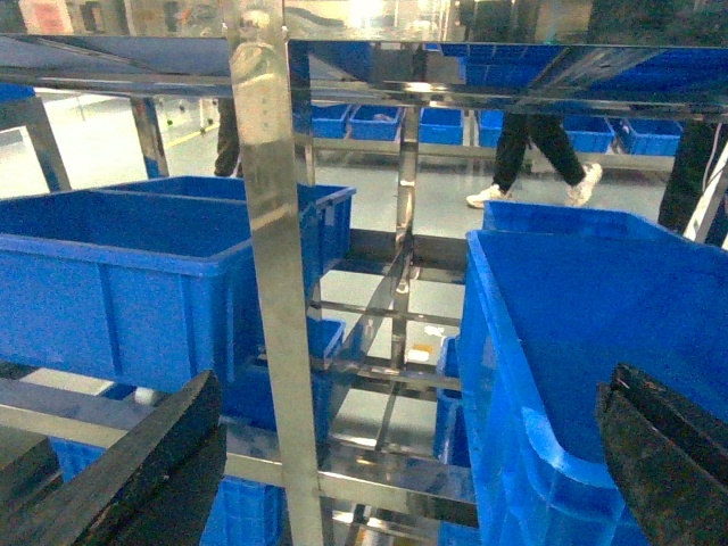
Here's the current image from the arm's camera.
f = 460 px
The distance from the camera to pixel 338,253 is 105.8 centimetres.
Out of pixel 365,322 and pixel 309,38, closest to the camera is pixel 309,38.
The estimated depth of pixel 270,72 from the camera is 26.8 centimetres.
The depth of pixel 526,408 is 27.2 centimetres.
